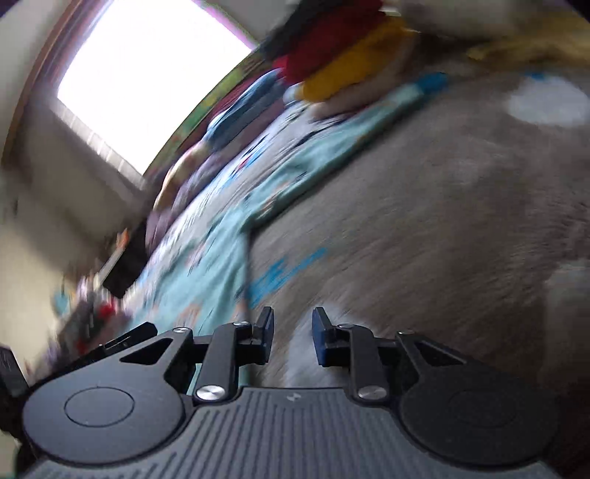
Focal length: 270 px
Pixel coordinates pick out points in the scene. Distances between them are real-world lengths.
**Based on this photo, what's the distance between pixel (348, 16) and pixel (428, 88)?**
Looks like 17.0 cm.

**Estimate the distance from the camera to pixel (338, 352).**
Roughly 9.4 cm from the viewpoint.

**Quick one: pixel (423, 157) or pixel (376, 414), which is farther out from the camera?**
Probably pixel (423, 157).

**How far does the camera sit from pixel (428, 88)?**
Roughly 21.5 cm from the viewpoint.

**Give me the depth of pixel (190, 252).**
51.3 cm from the camera.

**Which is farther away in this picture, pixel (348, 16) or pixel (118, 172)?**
I think pixel (118, 172).

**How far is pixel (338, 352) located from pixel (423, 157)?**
Somewhere around 14.5 cm.

